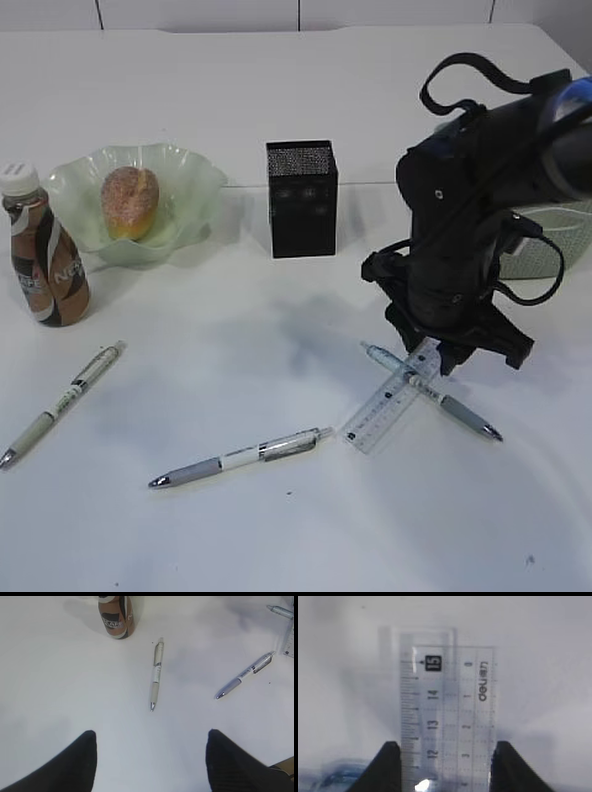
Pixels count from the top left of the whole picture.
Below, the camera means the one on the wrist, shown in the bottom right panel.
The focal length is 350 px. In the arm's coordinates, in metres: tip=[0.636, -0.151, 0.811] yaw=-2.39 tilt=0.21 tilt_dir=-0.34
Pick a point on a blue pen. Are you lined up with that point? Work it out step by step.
Blue pen: at (332, 781)
Going straight down, the gripper lands at: (447, 737)
Gap right in the picture ≈ -0.047 m
Gap up in the picture ≈ -0.021 m
Picture right, in the arm's axes = (cos(yaw), sin(yaw)) = (cos(-2.39), sin(-2.39)) = (-0.731, -0.683)
Picture up, in the arm's axes = (-sin(yaw), cos(yaw)) = (0.683, -0.731)
Move = gap right × picture right + gap up × picture up = -0.047 × (-0.731, -0.683) + (-0.021) × (0.683, -0.731) = (0.020, 0.047) m
Goal = tip + move = (0.636, -0.151) + (0.020, 0.047) = (0.656, -0.104) m
Length of the move = √(0.020² + 0.047²) = 0.051 m
Lined up (within 0.02 m)? 0.051 ≥ 0.02, so no
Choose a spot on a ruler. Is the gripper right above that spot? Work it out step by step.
Ruler: at (446, 684)
Going straight down, the gripper lands at: (447, 737)
Gap right in the picture ≈ -0.001 m
Gap up in the picture ≈ 0.020 m
Picture right, in the arm's axes = (cos(yaw), sin(yaw)) = (cos(-2.39), sin(-2.39)) = (-0.731, -0.683)
Picture up, in the arm's axes = (-sin(yaw), cos(yaw)) = (0.683, -0.731)
Move = gap right × picture right + gap up × picture up = -0.001 × (-0.731, -0.683) + 0.020 × (0.683, -0.731) = (0.014, -0.014) m
Goal = tip + move = (0.636, -0.151) + (0.014, -0.014) = (0.650, -0.165) m
Length of the move = √(0.014² + (-0.014)²) = 0.01980 m
Lined up (within 0.02 m)? 0.01980 < 0.02, so yes
